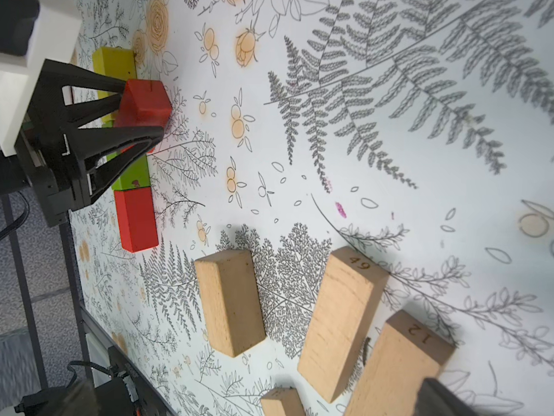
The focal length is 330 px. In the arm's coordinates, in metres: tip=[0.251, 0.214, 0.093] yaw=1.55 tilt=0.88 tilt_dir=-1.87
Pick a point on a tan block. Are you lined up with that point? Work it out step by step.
Tan block: at (356, 279)
Spot straight below the gripper: (398, 297)
Gap right in the image ≈ -0.013 m
Gap up in the image ≈ 0.009 m
Image right, in the arm's axes = (cos(yaw), sin(yaw)) = (cos(1.55), sin(1.55)) = (0.021, 1.000)
Image up, in the arm's axes = (-sin(yaw), cos(yaw)) = (-1.000, 0.021)
Move = gap right × image right + gap up × image up = -0.013 × (0.021, 1.000) + 0.009 × (-1.000, 0.021) = (-0.009, -0.013) m
Target = tip + move = (0.251, 0.214) + (-0.009, -0.013) = (0.242, 0.201) m
Length of the move = √((-0.009)² + (-0.013)²) = 0.016 m
Lined up (within 0.02 m)? 0.016 < 0.02, so yes
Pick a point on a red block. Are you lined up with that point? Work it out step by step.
Red block: at (134, 201)
Spot straight below the gripper: (398, 297)
Gap right in the image ≈ -0.253 m
Gap up in the image ≈ 0.000 m
Image right, in the arm's axes = (cos(yaw), sin(yaw)) = (cos(1.55), sin(1.55)) = (0.021, 1.000)
Image up, in the arm's axes = (-sin(yaw), cos(yaw)) = (-1.000, 0.021)
Move = gap right × image right + gap up × image up = -0.253 × (0.021, 1.000) + 0.000 × (-1.000, 0.021) = (-0.005, -0.253) m
Target = tip + move = (0.251, 0.214) + (-0.005, -0.253) = (0.246, -0.039) m
Length of the move = √((-0.005)² + (-0.253)²) = 0.253 m
Lined up (within 0.02 m)? 0.253 ≥ 0.02, so no
